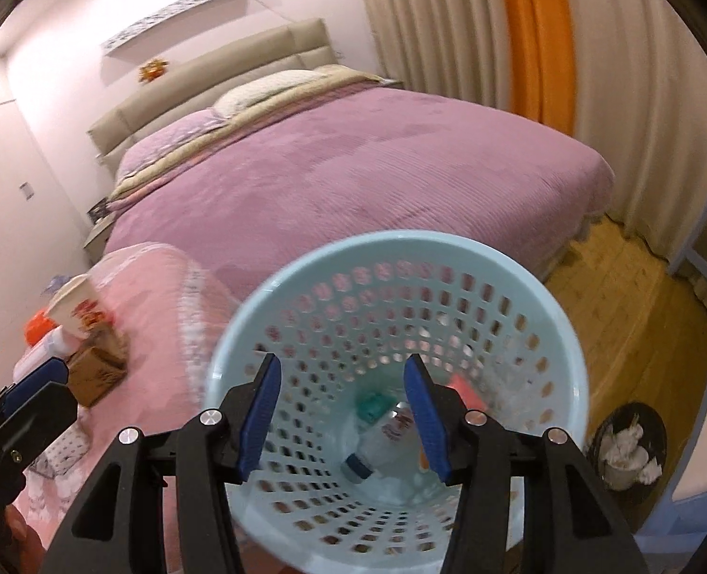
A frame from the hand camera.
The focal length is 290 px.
Input: Is there a light blue perforated waste basket in view?
Output: Yes.
